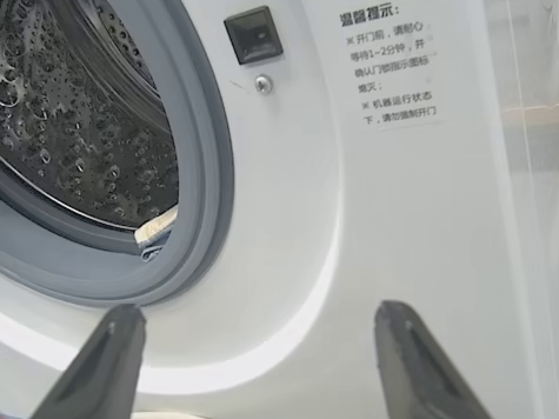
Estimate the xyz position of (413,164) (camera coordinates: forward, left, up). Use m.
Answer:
(0.253, -0.057, 0.019)

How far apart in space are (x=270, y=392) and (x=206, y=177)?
17.2cm

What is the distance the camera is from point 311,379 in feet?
1.239

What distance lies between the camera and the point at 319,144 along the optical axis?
0.936ft

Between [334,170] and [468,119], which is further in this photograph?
[334,170]

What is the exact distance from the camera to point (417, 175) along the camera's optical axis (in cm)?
25.5

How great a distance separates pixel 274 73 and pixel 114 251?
0.257 meters

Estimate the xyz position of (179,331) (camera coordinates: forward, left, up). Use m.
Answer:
(0.445, 0.079, -0.096)

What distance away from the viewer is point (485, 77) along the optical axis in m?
0.221

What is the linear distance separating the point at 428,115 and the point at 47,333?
1.387 feet

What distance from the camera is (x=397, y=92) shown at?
0.774 feet

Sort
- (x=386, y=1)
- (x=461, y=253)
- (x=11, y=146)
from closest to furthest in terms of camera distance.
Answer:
(x=386, y=1)
(x=461, y=253)
(x=11, y=146)

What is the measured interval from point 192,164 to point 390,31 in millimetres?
140

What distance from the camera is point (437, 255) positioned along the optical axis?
27.7cm

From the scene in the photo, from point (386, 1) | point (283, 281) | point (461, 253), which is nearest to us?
point (386, 1)

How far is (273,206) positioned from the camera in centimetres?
32.6

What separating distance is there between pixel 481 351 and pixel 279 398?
15.8cm

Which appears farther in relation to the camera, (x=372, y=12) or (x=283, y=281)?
(x=283, y=281)

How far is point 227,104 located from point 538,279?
18.0 centimetres

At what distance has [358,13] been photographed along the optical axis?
22.4 cm

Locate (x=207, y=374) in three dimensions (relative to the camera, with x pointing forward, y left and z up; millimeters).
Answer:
(448, 57, -131)

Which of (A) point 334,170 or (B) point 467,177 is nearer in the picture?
(B) point 467,177

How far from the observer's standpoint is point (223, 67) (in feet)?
0.928
